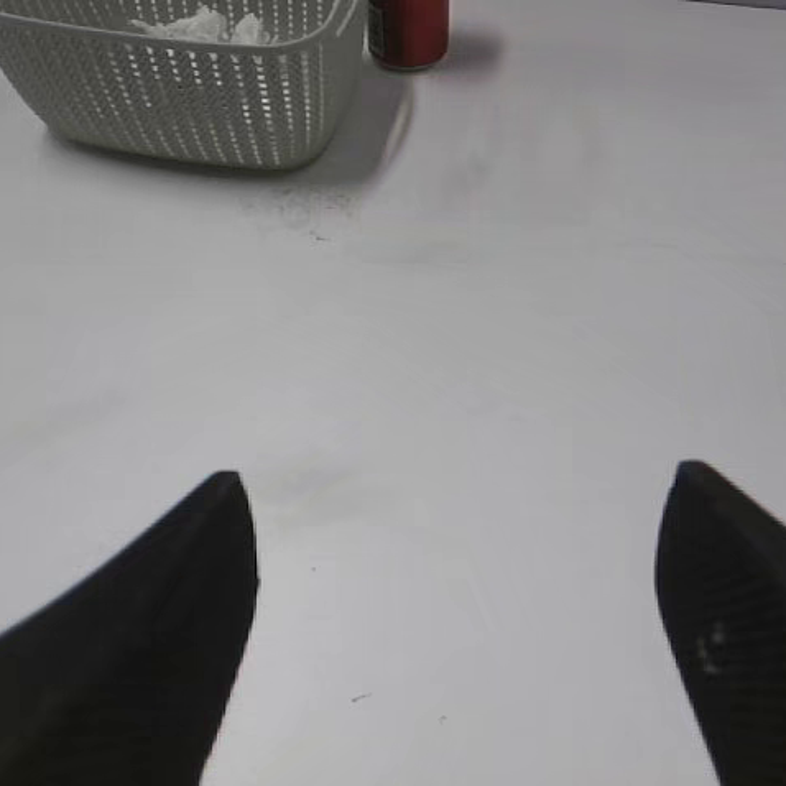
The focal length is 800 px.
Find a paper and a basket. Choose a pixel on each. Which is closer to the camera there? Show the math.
Paper: at (196, 25), depth ≈ 52.0 cm
Basket: at (173, 78), depth ≈ 40.6 cm
Compare the depths: 40.6 < 52.0
Answer: basket
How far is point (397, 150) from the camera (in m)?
0.475
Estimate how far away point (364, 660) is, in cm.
30.4
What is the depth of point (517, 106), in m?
0.496
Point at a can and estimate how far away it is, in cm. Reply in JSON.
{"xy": [410, 32], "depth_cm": 49.2}
